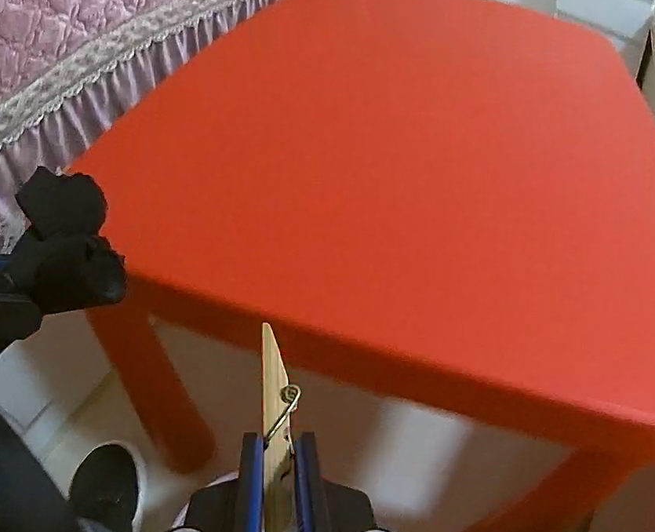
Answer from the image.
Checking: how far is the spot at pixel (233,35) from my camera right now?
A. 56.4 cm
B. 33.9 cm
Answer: A. 56.4 cm
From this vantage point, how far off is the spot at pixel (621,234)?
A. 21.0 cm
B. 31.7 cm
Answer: B. 31.7 cm
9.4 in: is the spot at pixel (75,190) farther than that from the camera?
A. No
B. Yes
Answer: A. No
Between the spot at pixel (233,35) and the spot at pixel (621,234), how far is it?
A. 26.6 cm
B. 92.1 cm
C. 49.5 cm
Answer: C. 49.5 cm
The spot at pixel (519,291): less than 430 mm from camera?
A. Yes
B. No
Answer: A. Yes
